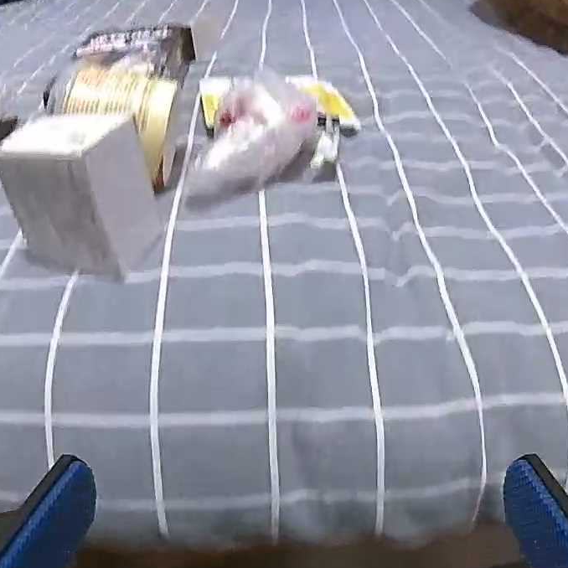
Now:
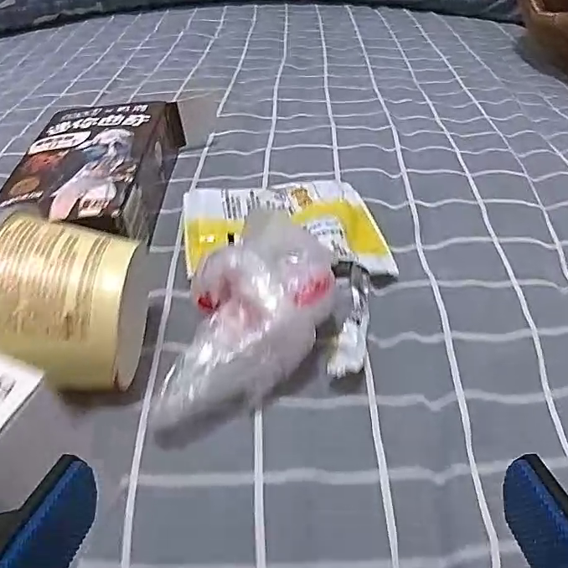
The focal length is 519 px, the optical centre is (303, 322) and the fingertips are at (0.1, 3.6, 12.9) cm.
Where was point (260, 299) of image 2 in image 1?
[265, 113]
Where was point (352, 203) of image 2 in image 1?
[326, 89]
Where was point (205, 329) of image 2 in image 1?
[224, 134]
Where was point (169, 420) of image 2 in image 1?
[199, 187]
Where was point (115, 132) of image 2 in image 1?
[146, 40]
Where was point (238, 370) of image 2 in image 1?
[249, 158]
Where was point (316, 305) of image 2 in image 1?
[302, 124]
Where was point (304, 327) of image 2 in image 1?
[294, 136]
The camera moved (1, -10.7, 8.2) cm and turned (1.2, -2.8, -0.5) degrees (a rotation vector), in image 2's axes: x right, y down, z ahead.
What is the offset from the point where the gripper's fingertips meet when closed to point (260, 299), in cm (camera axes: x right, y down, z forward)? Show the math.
Same point in image 1: (265, 113)
Lens distortion: too large to triangulate
Depth ≈ 20.7 cm
Right of the camera = (x - centre x) * depth / focal length = (260 - 303) * 20.7 / 519 = -1.7 cm
Down from the camera = (y - centre y) * depth / focal length = (299 - 322) * 20.7 / 519 = -0.9 cm
From the fingertips = (right, down, depth) - fingertips = (-1.7, -0.9, 20.7) - (0.1, 3.6, 12.9) = (-1.8, -4.5, 7.8) cm
Between the fingers? no
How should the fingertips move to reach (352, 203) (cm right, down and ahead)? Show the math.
Same point in image 1: (326, 89)
Lens distortion: too large to triangulate
Depth ≈ 30.7 cm
Right of the camera ≈ 3.0 cm
Down from the camera ≈ -7.2 cm
From the fingertips = (right, down, depth) - fingertips = (3.0, -7.2, 30.7) - (0.1, 3.6, 12.9) = (2.9, -10.8, 17.8) cm
Between the fingers? no
